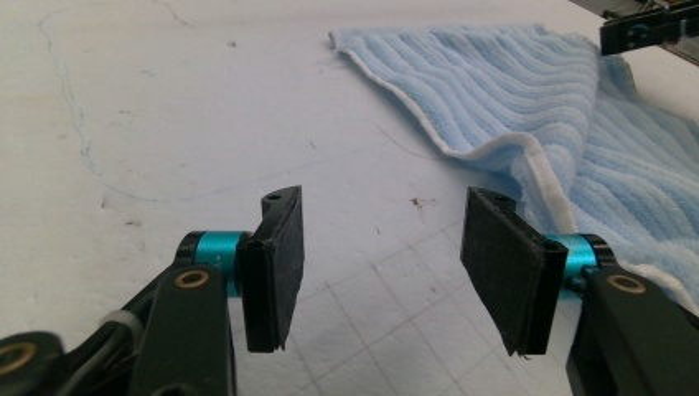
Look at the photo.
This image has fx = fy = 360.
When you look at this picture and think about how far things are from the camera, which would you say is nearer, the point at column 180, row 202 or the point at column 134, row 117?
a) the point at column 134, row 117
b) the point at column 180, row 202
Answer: b
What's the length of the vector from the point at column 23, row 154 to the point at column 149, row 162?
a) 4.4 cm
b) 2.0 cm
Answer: a
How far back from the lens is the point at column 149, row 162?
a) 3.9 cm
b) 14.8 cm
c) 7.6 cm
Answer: b
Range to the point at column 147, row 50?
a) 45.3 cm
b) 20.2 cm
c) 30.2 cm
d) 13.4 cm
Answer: b
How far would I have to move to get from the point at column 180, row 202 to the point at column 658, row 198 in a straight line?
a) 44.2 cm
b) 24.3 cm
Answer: b
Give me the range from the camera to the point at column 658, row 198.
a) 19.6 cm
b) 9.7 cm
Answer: a
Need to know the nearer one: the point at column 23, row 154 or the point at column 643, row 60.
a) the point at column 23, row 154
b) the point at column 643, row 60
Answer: a
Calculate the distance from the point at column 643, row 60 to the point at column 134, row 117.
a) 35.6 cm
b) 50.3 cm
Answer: b
